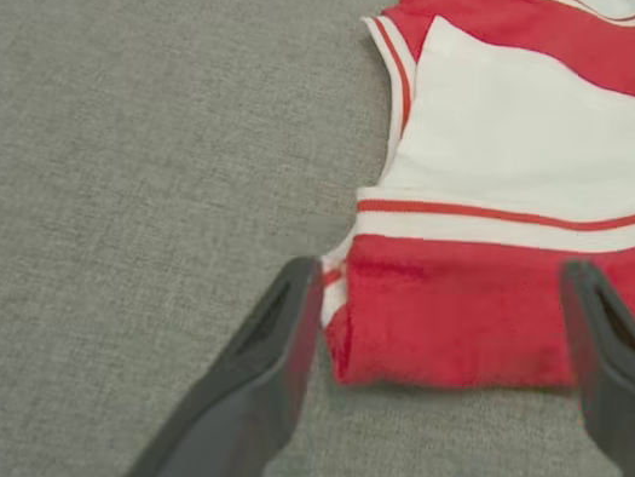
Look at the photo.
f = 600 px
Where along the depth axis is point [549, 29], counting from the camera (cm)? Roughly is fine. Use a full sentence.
The estimated depth of point [549, 29] from the camera is 27 cm.
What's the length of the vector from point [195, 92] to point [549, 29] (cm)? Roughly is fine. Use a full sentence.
The real-world distance between point [195, 92] and point [549, 29] is approximately 17 cm.
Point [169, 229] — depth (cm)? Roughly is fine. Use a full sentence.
The distance from the camera to point [169, 229] comes out to 18 cm.
